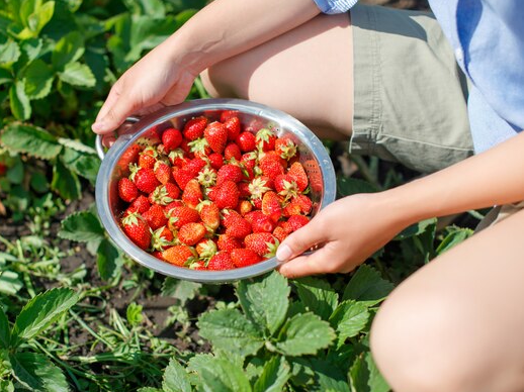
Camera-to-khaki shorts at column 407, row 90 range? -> 1.19 metres
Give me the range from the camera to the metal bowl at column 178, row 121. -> 1.25 metres
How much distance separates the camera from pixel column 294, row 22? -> 1.23 metres
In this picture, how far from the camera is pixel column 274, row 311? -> 1.08 metres
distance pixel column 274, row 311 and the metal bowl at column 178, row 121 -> 0.29 metres
